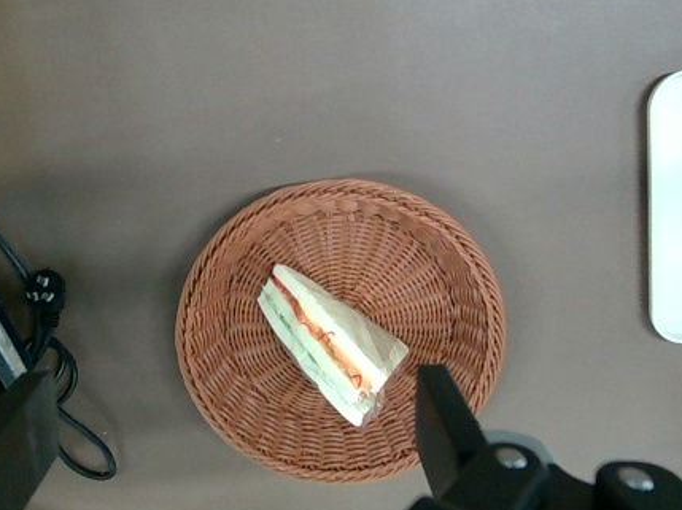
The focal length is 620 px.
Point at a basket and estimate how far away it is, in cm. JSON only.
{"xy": [369, 240], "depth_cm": 56.8}
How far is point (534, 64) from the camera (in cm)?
55.2
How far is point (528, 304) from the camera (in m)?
0.599
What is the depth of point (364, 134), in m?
0.565
